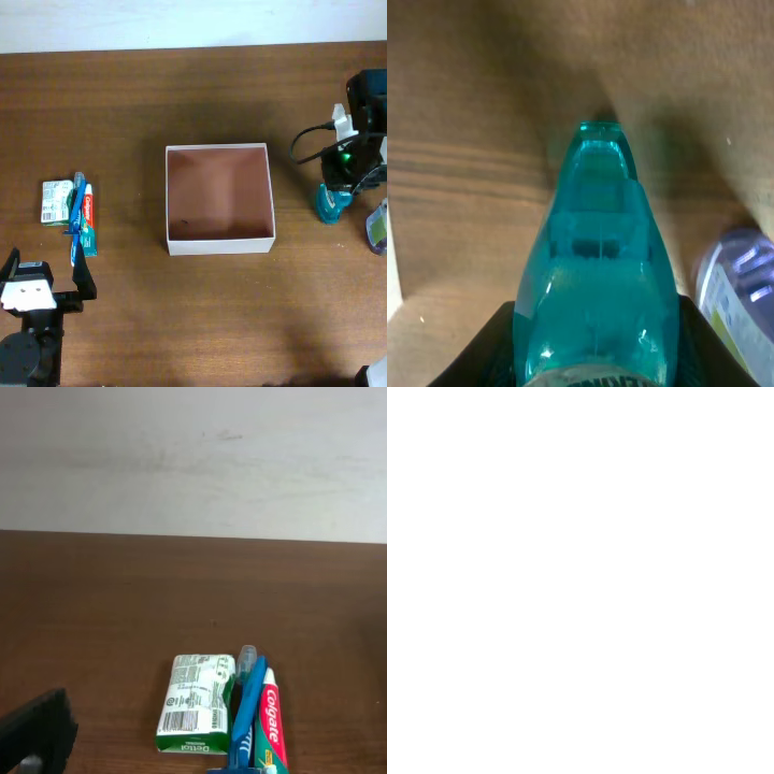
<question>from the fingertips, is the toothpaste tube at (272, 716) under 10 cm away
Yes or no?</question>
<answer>No.</answer>
